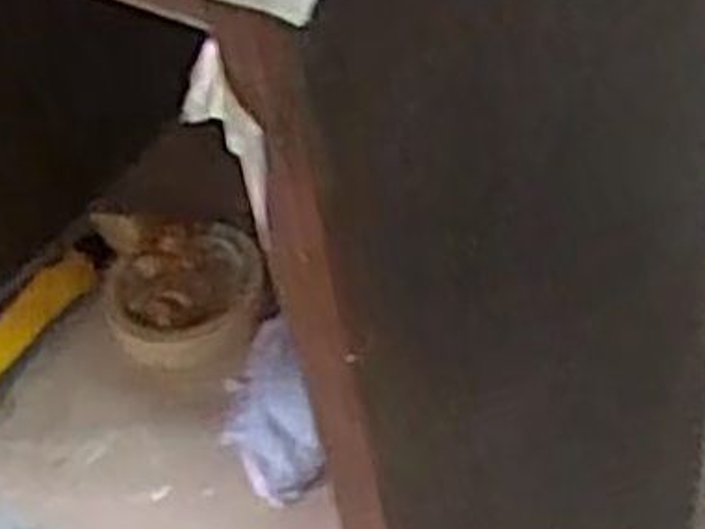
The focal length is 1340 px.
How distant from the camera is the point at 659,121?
56.3 centimetres

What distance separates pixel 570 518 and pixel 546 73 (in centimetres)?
45.1

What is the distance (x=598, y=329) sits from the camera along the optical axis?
0.710 meters

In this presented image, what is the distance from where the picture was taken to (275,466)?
73.1 centimetres

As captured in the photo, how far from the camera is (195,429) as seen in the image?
77.3 centimetres

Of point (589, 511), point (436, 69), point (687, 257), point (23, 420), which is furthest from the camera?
point (589, 511)

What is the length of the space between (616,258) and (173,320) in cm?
28.5

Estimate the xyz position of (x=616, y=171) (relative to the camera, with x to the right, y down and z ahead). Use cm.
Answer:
(11.3, -4.0, 57.2)

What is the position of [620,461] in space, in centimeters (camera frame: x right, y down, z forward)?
(16.9, 12.4, 84.1)

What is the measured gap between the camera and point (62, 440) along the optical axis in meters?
0.774

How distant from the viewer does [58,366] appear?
2.579 feet

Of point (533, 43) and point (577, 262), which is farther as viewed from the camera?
point (577, 262)

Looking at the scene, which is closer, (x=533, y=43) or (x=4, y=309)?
(x=533, y=43)

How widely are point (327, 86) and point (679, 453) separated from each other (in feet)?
1.788

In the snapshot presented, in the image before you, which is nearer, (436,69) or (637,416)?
(436,69)

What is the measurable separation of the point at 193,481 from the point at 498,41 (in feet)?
1.295

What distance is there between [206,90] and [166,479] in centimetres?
49.4

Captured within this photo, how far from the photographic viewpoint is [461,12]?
1.321 feet

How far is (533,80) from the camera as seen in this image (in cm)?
47.5

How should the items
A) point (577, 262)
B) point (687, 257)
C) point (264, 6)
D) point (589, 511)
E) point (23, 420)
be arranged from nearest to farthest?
1. point (264, 6)
2. point (577, 262)
3. point (687, 257)
4. point (23, 420)
5. point (589, 511)

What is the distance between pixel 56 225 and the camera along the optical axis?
826mm

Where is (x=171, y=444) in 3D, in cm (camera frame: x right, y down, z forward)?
(-10.3, 10.3, 77.1)

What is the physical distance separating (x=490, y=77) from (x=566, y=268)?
0.606 feet
